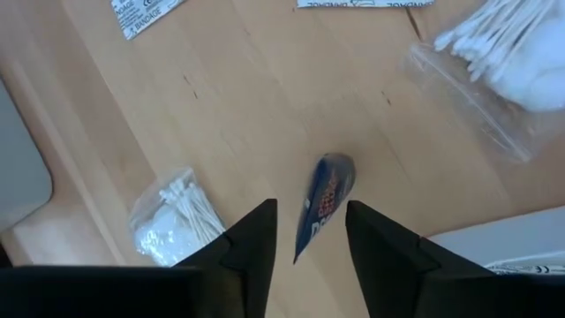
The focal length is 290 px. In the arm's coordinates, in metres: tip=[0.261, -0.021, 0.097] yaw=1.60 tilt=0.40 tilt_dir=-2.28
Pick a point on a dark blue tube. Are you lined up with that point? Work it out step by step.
Dark blue tube: pixel (322, 199)
Spot straight below the gripper: (318, 204)
Error right in the image ≈ 0.001 m
Error up in the image ≈ 0.001 m
Image right, in the arm's axes = (cos(yaw), sin(yaw)) = (cos(1.60), sin(1.60)) = (-0.029, 1.000)
Image up, in the arm's axes = (-sin(yaw), cos(yaw)) = (-1.000, -0.029)
Move = error right × image right + error up × image up = 0.001 × (-0.029, 1.000) + 0.001 × (-1.000, -0.029) = (-0.001, 0.001) m
New position = tip + move = (0.261, -0.021) + (-0.001, 0.001) = (0.260, -0.020) m
Distance to move = √((-0.001)² + 0.001²) = 0.001 m
Lined up (within 0.02 m)? 0.001 < 0.02, so yes
